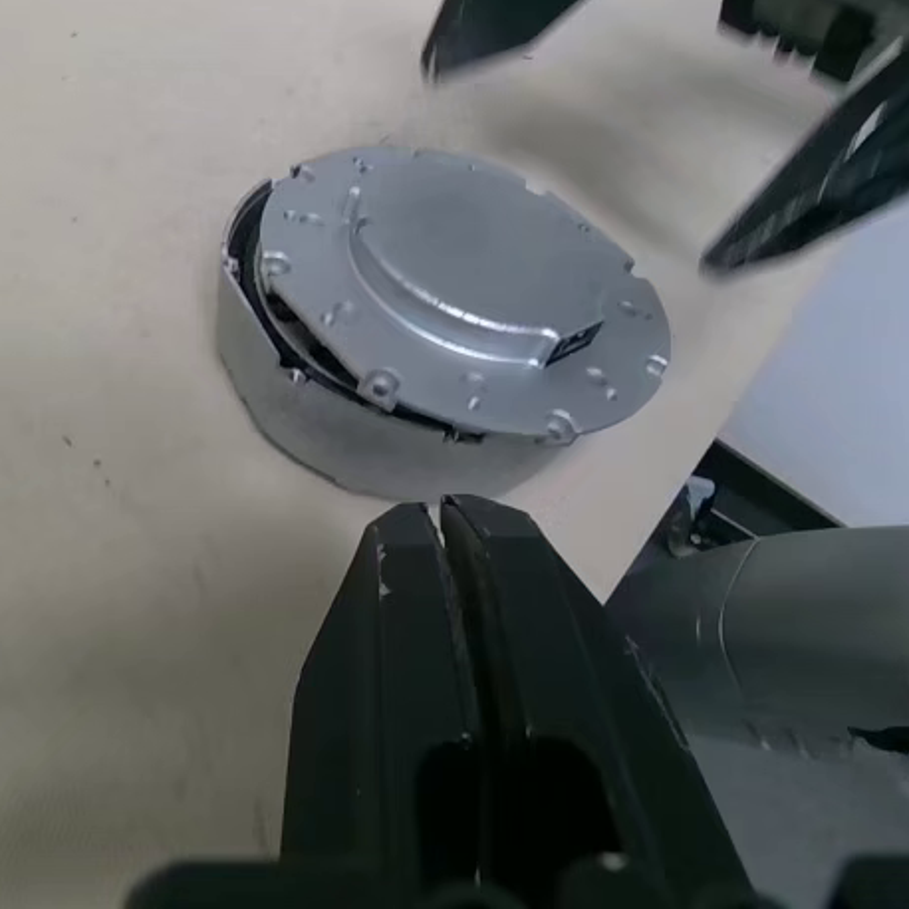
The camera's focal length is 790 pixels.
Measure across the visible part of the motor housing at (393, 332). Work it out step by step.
Real size ≈ 8.7 cm
Edge pixels: (253, 418), (582, 218)
Apparent size = sqrt((582 - 253)^2 + (418 - 218)^2) = 385 px
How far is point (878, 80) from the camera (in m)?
0.119
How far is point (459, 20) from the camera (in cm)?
16.1
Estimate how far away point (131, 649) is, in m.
0.134
